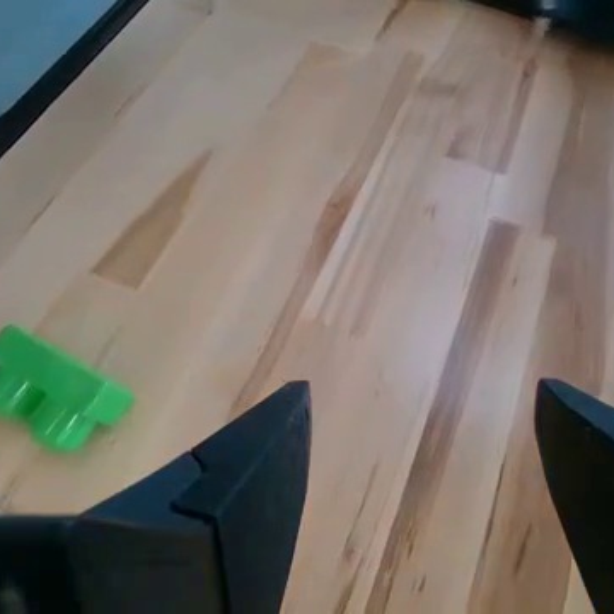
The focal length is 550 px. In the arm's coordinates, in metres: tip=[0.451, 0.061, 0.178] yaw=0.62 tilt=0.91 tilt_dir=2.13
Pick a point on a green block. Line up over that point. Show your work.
Green block: at (43, 389)
Where the gripper would land: (371, 545)
Error right in the picture ≈ -0.159 m
Error up in the picture ≈ 0.062 m
Picture right, in the arm's axes = (cos(yaw), sin(yaw)) = (cos(0.62), sin(0.62)) = (0.814, 0.581)
Picture up, in the arm's axes = (-sin(yaw), cos(yaw)) = (-0.581, 0.814)
Move = error right · picture right + error up · picture up = -0.159 · (0.814, 0.581) + 0.062 · (-0.581, 0.814) = (-0.165, -0.042) m
Target = tip + move = (0.451, 0.061) + (-0.165, -0.042) = (0.286, 0.019) m
Distance to move = √((-0.165)² + (-0.042)²) = 0.170 m
Lined up to begin with (within 0.02 m)? 0.170 ≥ 0.02, so no
